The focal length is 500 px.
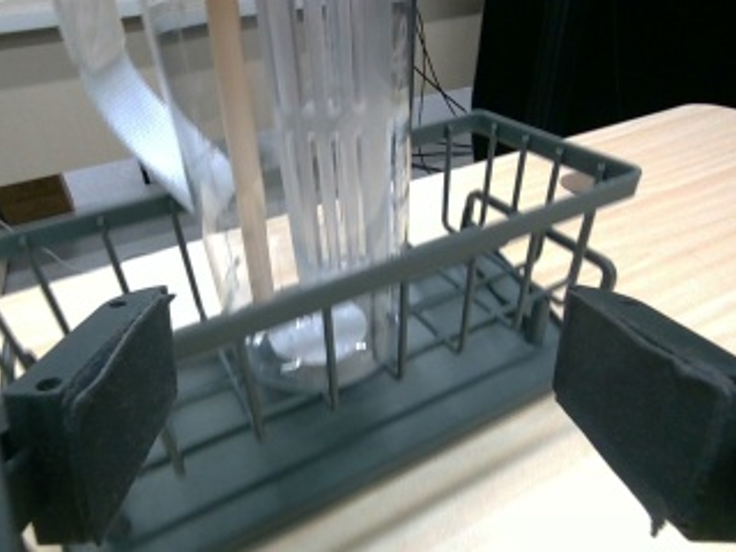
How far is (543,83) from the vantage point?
1.370 meters

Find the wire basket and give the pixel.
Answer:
(438, 261)

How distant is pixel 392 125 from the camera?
0.452 feet

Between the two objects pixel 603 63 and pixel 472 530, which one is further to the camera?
pixel 603 63

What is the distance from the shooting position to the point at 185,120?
12.6 cm

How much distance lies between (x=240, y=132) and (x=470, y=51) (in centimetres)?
174.0

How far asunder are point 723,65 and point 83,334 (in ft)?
4.420

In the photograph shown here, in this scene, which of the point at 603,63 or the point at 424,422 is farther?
the point at 603,63

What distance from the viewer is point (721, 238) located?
34.4 cm

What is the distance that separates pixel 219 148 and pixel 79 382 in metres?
0.078

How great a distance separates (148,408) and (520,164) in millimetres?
202

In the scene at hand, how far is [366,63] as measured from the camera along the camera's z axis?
0.123 meters

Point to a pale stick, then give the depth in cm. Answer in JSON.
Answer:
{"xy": [242, 162], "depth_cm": 12.7}

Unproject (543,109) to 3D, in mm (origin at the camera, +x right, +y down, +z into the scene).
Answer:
(474, -453, 1396)

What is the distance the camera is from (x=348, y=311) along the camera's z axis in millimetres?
163

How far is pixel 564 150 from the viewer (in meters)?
0.212

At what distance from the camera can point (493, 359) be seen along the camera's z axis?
0.229m

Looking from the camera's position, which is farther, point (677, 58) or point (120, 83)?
point (677, 58)

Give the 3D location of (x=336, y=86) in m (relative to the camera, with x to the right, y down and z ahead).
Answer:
(-0.008, -0.047, 0.123)
